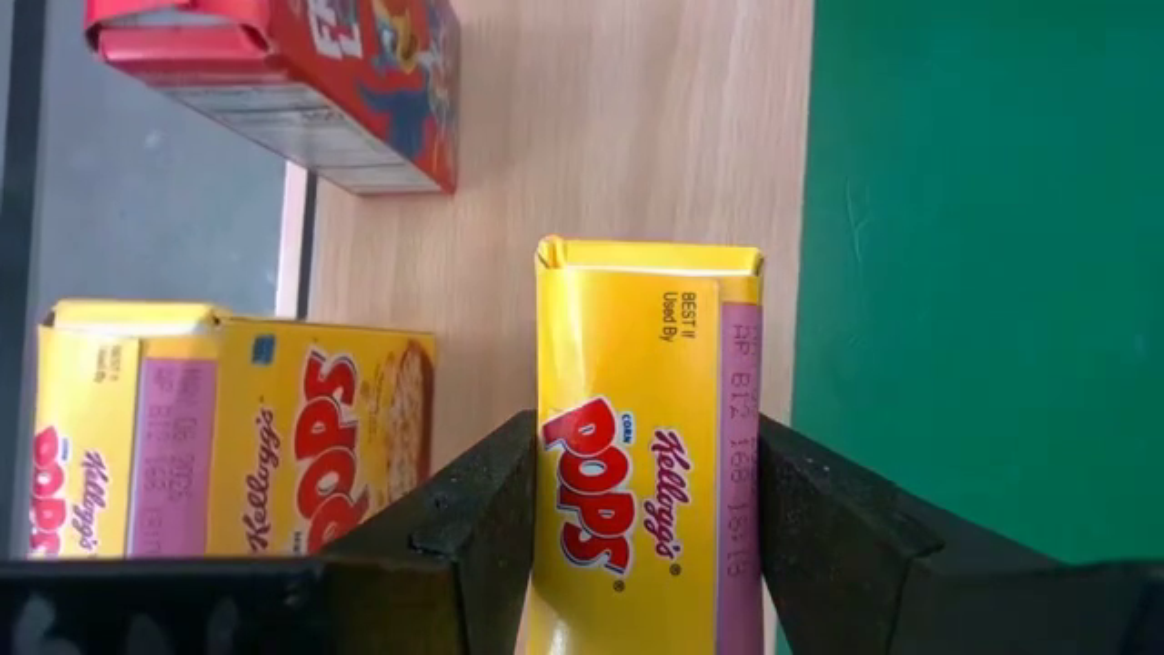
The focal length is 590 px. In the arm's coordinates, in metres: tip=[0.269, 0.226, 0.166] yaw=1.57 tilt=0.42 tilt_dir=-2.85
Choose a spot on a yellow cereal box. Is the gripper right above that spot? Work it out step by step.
Yellow cereal box: at (648, 306)
Going straight down, the gripper lands at: (641, 435)
Offset right in the picture ≈ 0.002 m
Offset up in the picture ≈ 0.021 m
Picture right, in the arm's axes = (cos(yaw), sin(yaw)) = (cos(1.57), sin(1.57)) = (0.001, 1.000)
Picture up, in the arm's axes = (-sin(yaw), cos(yaw)) = (-1.000, 0.001)
Move = offset right × picture right + offset up × picture up = 0.002 × (0.001, 1.000) + 0.021 × (-1.000, 0.001) = (-0.021, 0.002) m
Target = tip + move = (0.269, 0.226) + (-0.021, 0.002) = (0.248, 0.228) m
Length of the move = √((-0.021)² + 0.002²) = 0.021 m
Lined up (within 0.02 m)? 0.021 ≥ 0.02, so no
